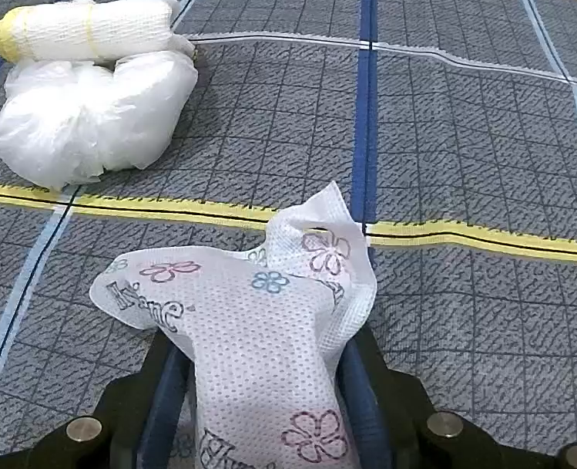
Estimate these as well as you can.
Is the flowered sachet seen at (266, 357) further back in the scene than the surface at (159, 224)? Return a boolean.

false

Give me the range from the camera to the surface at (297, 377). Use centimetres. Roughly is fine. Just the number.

9

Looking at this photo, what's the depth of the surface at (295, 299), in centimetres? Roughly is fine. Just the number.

10

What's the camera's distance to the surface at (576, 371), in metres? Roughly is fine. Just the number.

0.12

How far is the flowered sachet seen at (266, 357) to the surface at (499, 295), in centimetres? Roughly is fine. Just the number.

8

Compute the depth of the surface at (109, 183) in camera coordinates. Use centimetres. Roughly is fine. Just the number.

16

